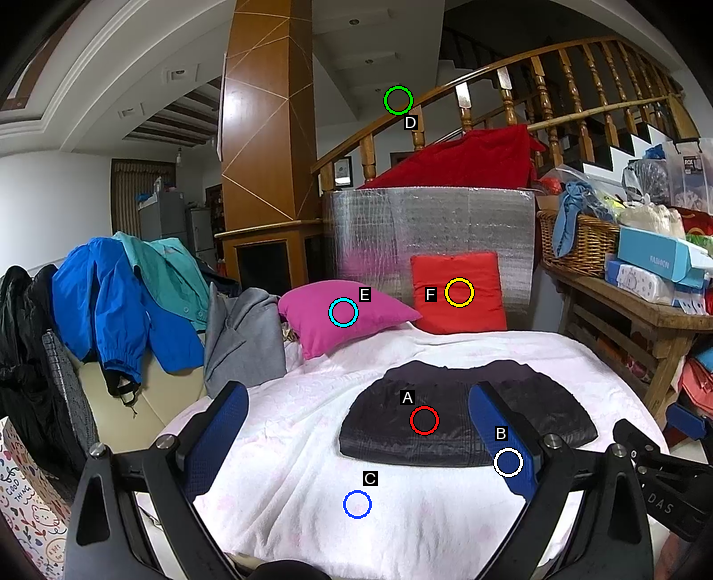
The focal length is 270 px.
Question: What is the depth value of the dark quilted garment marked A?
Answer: roughly 18.8 in

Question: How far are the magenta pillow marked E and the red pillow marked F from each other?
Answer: roughly 22.2 in

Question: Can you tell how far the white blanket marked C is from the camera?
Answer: roughly 14.5 in

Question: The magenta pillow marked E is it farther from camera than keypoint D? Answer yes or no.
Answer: no

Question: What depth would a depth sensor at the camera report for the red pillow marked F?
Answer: roughly 43.7 in

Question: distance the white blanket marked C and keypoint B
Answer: roughly 16.1 in

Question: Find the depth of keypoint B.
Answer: roughly 2.8 in

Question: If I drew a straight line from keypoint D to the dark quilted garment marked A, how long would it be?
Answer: roughly 185.9 in

